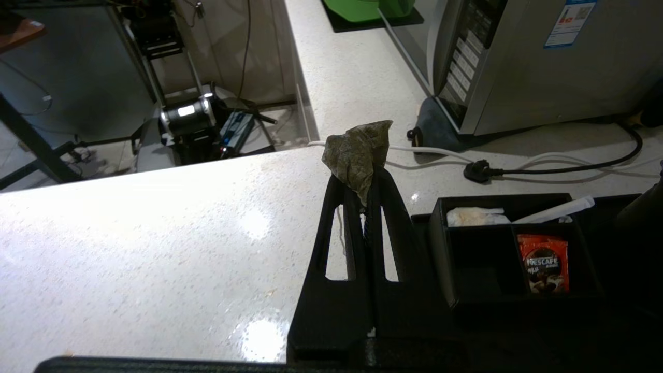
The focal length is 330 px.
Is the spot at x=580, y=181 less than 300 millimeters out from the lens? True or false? False
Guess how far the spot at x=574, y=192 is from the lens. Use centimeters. 50.5
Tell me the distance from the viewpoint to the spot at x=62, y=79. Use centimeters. 130.3
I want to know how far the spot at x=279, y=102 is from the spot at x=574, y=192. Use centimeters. 138.4
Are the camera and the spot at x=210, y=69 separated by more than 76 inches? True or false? False
